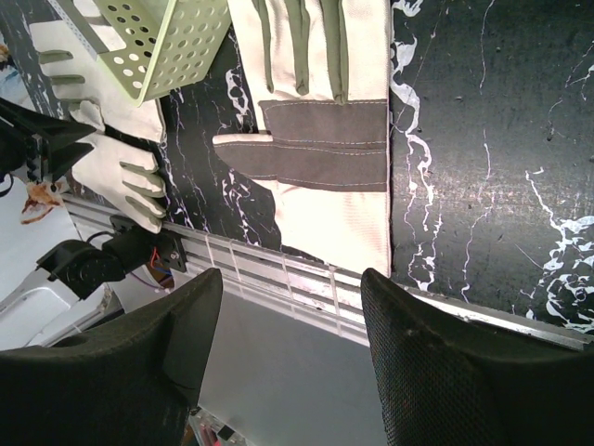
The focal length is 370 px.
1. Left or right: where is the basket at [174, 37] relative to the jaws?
Left.
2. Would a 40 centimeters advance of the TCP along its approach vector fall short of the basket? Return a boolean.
False
